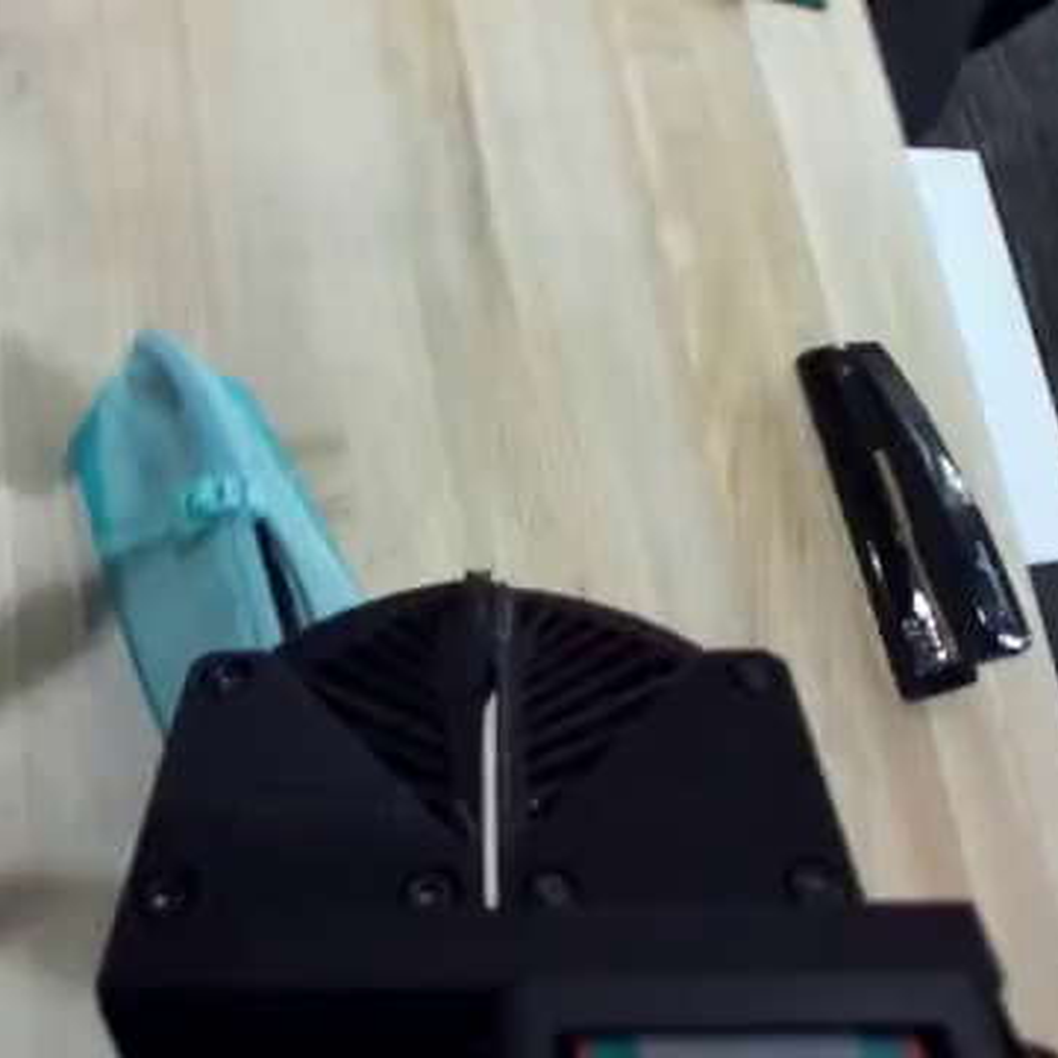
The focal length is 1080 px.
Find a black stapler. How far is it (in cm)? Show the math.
Location: (953, 627)
Opposite edges: (859, 344), (970, 679)
Span in pixels = √((970 − 859)² + (679 − 344)²) = 353 px
Real span ≈ 17.3 cm
Distance from the camera = focal length × real span / span in pixels = 1080 × 17.3 / 353 = 52.9 cm
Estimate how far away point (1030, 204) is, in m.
1.934
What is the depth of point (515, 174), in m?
0.542
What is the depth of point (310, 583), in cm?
36.0
